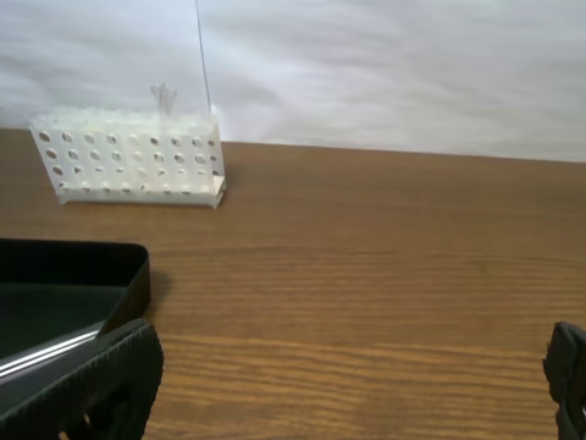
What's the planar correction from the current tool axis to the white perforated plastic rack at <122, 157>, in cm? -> left by 25.8 cm; down by 6.8 cm
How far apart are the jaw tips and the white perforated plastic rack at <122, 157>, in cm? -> 43.2 cm
